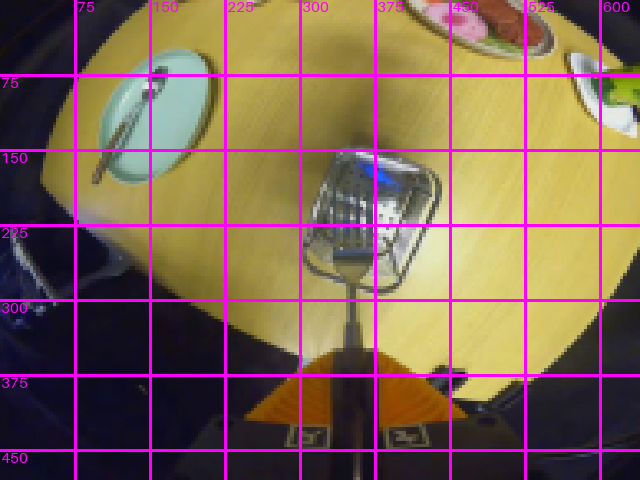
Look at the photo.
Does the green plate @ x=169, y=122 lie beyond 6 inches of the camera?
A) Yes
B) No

A

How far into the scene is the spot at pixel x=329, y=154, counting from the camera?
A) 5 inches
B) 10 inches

B

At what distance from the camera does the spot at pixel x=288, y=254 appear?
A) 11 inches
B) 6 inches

A

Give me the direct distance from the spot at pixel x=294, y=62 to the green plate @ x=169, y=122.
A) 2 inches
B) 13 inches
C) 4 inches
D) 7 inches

D

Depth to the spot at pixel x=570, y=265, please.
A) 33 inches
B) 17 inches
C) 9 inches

C

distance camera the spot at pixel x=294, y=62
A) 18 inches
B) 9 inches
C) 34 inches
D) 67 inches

B

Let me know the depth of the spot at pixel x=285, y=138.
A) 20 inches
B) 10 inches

B

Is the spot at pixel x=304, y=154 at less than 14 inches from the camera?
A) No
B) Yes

B

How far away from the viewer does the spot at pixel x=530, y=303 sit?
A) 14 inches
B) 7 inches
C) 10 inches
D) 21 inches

C

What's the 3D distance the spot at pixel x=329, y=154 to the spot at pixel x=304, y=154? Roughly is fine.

1 inch.

